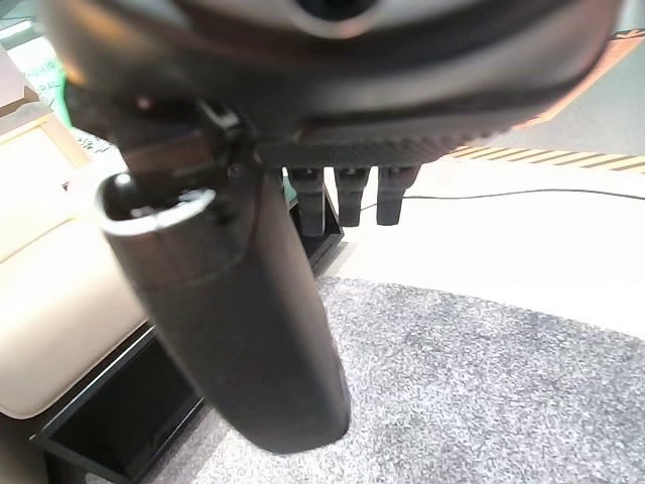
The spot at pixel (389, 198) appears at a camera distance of 0.13 m.
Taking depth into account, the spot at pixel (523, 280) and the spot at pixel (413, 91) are 0.60 m apart.
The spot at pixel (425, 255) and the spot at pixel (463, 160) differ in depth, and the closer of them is the spot at pixel (425, 255).
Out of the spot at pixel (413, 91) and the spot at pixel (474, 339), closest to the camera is the spot at pixel (413, 91).
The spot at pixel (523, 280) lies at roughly 0.53 m from the camera.
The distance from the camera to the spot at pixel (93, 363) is 0.45 m.
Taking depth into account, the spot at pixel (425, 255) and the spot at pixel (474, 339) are 0.24 m apart.
